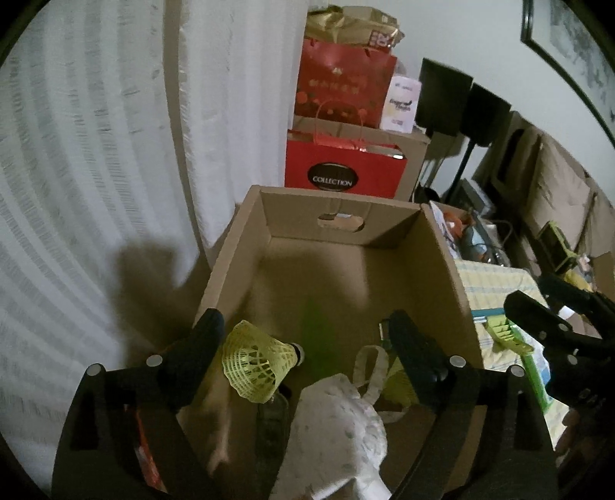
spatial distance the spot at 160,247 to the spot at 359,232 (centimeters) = 26.1
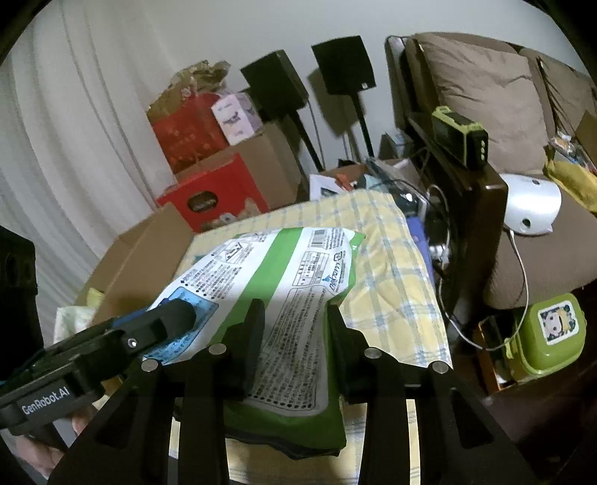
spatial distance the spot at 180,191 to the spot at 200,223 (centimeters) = 13.1
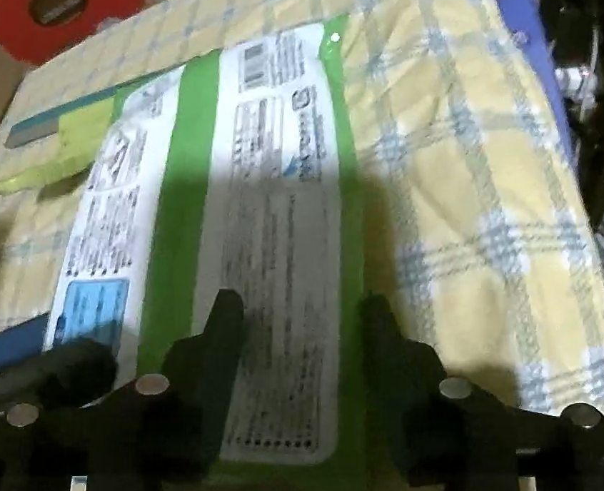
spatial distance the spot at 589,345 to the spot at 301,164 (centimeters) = 11.1
